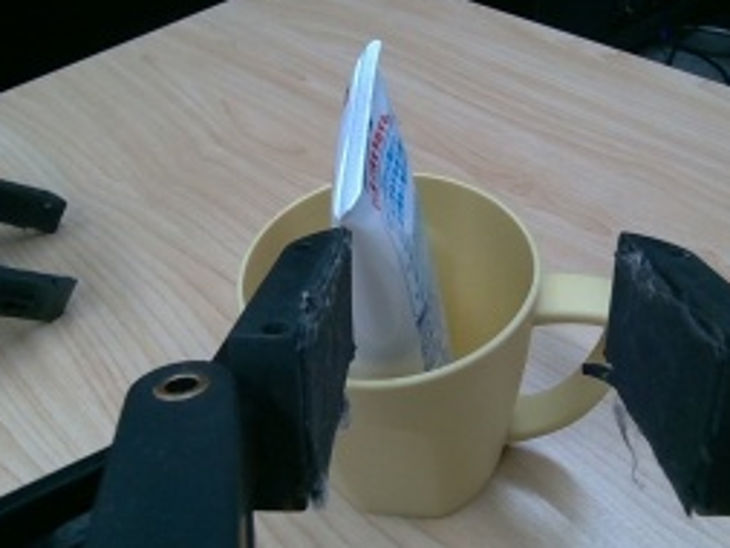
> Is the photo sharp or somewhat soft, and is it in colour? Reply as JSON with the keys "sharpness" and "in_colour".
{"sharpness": "somewhat soft", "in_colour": true}
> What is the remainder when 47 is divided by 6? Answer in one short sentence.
The remainder is 5.
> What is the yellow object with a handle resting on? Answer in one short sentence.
It is resting on a light wood-grain table.
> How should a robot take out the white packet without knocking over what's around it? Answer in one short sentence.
Grip the packet gently near its top and lift it straight up.
> The spot at pixel (160, 183) — depth? I need it in centimeters.
39.7
> Distance of the spot at pixel (388, 125) from the lens? I need it in centimeters.
15.1
